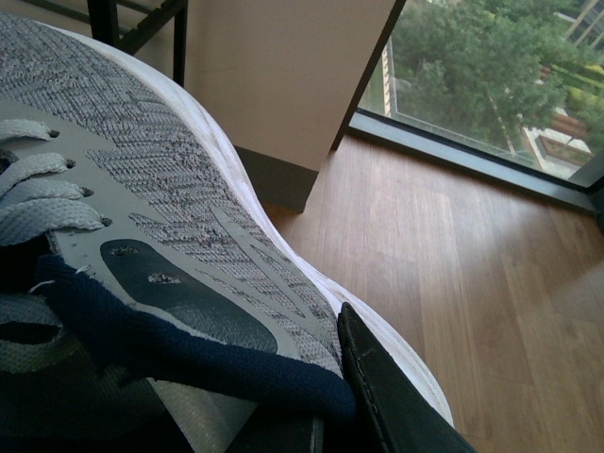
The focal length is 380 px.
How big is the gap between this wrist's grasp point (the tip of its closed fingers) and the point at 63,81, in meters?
0.122

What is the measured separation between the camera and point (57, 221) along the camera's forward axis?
77 millimetres

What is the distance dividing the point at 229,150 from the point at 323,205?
0.684 metres

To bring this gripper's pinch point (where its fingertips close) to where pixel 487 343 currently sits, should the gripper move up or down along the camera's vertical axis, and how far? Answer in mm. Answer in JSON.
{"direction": "down", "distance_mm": 201}

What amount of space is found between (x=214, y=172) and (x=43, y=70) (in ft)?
0.238

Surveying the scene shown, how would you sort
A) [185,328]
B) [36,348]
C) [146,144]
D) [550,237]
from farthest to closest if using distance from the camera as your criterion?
[550,237] → [146,144] → [36,348] → [185,328]

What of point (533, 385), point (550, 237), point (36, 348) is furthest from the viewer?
point (550, 237)

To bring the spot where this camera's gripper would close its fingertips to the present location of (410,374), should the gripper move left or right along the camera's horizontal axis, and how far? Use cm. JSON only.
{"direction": "right", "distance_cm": 2.7}

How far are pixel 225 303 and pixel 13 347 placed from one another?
0.052 m

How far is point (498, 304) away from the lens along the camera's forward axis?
812 mm

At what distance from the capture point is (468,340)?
72.8 cm

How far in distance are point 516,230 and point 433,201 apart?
257mm

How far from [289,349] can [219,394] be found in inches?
0.60

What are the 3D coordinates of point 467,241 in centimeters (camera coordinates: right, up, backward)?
(40.5, -2.5, -91.7)

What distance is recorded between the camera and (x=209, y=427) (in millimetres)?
66

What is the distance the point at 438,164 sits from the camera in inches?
43.73

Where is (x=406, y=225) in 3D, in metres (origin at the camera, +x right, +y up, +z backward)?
(0.245, 0.014, -0.886)

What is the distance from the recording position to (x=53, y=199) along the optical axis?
0.082 metres

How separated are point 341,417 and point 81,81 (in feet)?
0.459

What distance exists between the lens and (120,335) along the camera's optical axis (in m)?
0.060

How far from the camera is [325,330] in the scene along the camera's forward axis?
8.2 cm

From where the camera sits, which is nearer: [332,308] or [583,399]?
[332,308]

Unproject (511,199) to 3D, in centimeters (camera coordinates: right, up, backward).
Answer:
(63.5, 9.5, -113.0)

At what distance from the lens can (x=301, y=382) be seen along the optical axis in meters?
0.062

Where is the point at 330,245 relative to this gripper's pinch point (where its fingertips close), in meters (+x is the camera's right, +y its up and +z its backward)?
(0.051, -0.008, -0.674)

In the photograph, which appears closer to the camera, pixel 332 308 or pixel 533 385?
pixel 332 308

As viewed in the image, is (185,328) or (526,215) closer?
(185,328)
